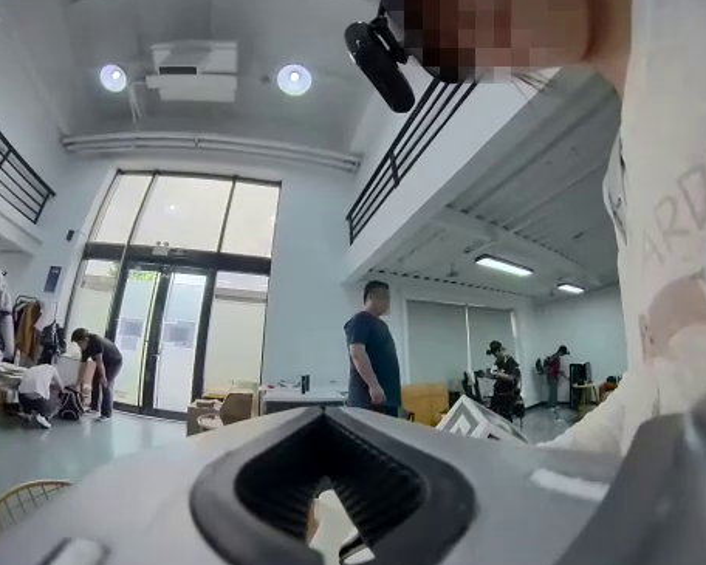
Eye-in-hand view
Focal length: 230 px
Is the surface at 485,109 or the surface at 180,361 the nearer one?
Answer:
the surface at 485,109
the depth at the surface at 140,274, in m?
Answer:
2.74 m
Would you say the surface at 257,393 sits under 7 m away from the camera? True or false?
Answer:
true
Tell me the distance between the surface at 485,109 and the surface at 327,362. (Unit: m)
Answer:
3.22 m
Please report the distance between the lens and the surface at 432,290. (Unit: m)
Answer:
4.24 m
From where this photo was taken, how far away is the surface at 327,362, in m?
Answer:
3.20 m
